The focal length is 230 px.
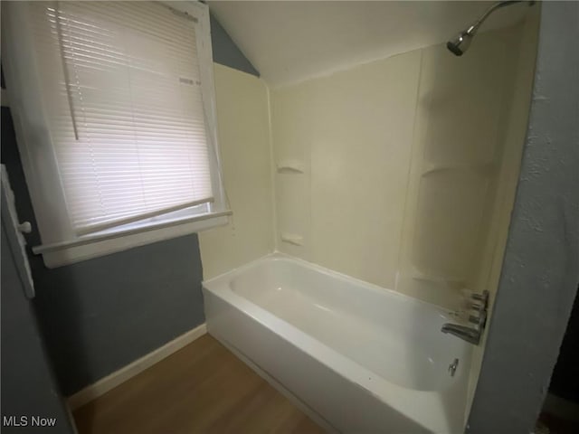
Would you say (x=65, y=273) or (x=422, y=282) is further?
(x=422, y=282)

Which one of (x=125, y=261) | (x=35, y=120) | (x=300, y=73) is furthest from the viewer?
(x=300, y=73)

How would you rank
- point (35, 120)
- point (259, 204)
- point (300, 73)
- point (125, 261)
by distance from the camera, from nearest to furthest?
point (35, 120) → point (125, 261) → point (300, 73) → point (259, 204)

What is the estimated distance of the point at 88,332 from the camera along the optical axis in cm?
117

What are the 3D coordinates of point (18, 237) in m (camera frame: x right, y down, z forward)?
(-0.75, 0.06, 0.62)

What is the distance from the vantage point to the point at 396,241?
1.44 m

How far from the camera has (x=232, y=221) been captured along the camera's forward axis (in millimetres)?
1717

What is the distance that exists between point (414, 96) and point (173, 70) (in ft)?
4.45

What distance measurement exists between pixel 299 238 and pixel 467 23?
5.09ft

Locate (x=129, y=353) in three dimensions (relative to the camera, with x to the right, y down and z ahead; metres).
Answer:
(-0.94, 0.80, 1.34)

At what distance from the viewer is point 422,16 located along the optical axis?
1043 millimetres

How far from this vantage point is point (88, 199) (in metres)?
1.10

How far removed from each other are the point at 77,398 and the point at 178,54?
1.94m

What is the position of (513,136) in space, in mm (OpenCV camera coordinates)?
(748, -268, 757)

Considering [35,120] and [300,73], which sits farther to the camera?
[300,73]

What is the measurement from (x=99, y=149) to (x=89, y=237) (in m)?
0.43

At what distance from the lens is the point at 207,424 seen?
1101 mm

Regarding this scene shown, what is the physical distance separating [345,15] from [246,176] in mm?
1124

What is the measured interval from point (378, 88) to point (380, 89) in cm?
1

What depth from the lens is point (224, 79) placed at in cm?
153

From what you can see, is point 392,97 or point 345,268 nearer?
point 392,97

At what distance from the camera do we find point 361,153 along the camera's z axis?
57.6 inches

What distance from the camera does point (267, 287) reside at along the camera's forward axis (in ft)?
6.42
